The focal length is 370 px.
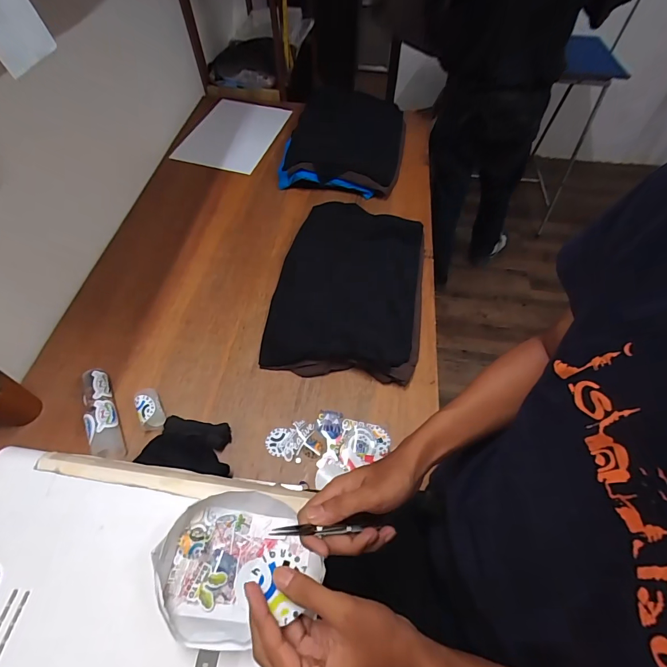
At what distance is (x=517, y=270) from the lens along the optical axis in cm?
209.7

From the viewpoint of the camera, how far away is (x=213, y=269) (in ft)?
3.09

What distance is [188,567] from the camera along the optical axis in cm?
46.9

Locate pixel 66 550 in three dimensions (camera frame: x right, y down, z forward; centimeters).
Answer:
(-35.4, 28.8, 48.4)

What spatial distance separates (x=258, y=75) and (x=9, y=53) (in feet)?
3.97

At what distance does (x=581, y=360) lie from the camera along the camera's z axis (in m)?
0.31

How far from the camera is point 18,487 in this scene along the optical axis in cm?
51.4

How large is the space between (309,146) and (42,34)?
1.11 m

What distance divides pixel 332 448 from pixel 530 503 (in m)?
0.43

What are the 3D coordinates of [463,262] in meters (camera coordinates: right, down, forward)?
(0.723, -0.394, 2.037)

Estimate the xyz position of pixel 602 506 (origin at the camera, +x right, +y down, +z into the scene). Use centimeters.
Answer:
(20.4, 13.1, 27.7)

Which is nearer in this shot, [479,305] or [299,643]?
[299,643]

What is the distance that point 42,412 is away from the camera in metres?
0.76

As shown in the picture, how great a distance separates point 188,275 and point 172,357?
0.22 metres

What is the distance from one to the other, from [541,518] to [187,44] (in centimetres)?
198.1

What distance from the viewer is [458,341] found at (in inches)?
71.16

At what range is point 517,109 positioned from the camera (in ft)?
4.12

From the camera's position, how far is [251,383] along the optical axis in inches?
31.16

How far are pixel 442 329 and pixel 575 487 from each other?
1584mm

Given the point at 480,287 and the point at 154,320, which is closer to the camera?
the point at 154,320

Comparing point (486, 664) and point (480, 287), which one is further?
point (480, 287)

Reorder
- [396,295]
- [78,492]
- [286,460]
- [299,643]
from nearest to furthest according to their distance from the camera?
[299,643]
[78,492]
[286,460]
[396,295]

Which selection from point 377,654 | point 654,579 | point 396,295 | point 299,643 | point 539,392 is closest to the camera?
point 654,579
